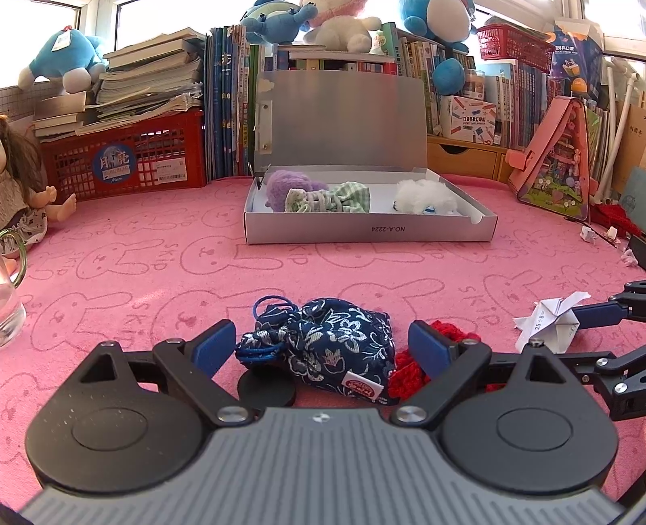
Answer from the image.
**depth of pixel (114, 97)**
approx. 392 millimetres

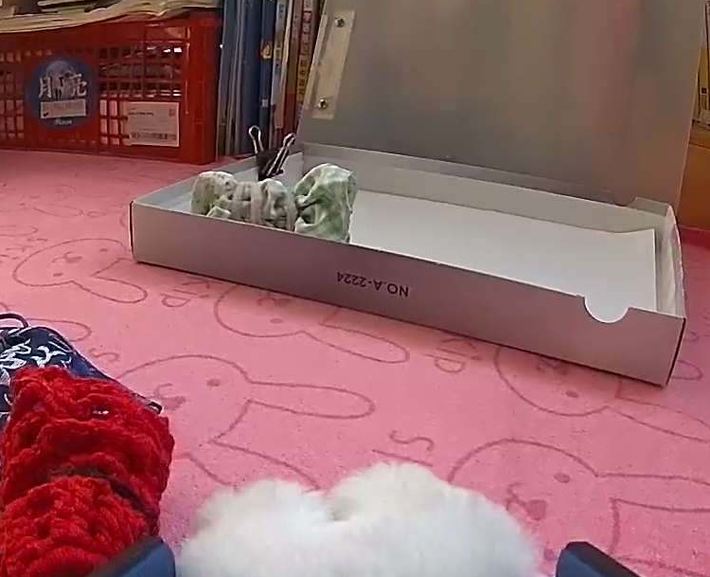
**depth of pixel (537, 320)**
approx. 310 millimetres

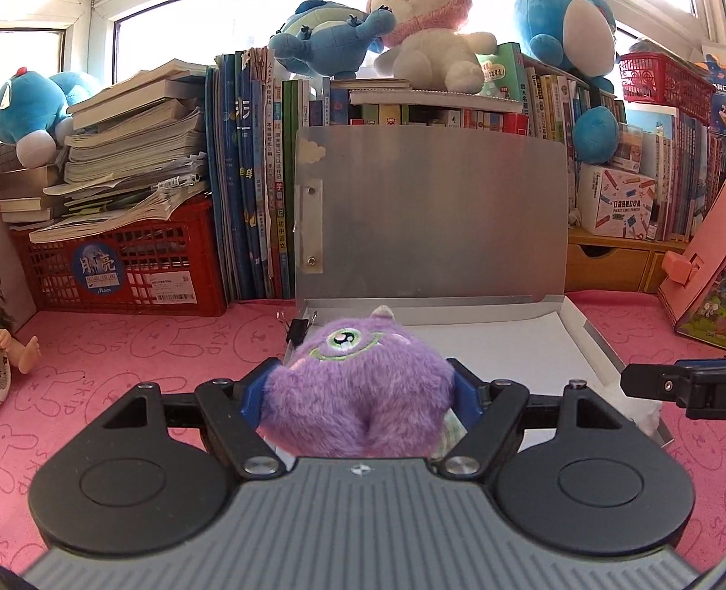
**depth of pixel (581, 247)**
approx. 386 millimetres

